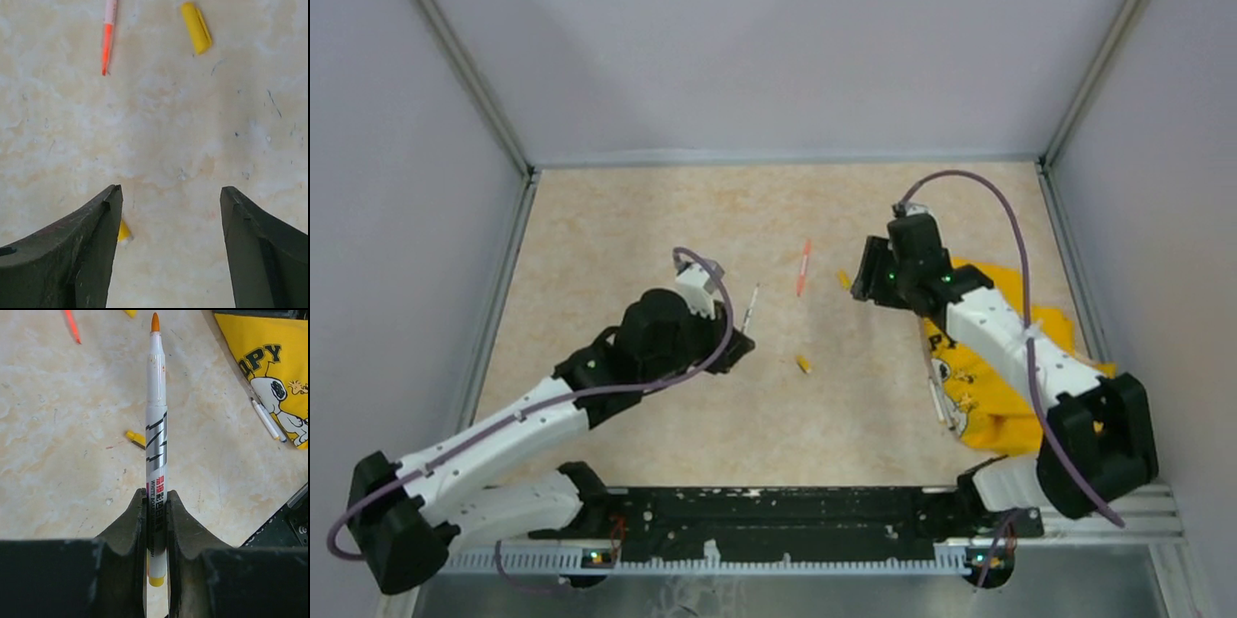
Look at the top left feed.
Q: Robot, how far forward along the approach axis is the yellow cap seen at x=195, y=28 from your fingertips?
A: About 15.3 cm, forward only.
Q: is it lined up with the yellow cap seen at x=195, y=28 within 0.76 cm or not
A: no
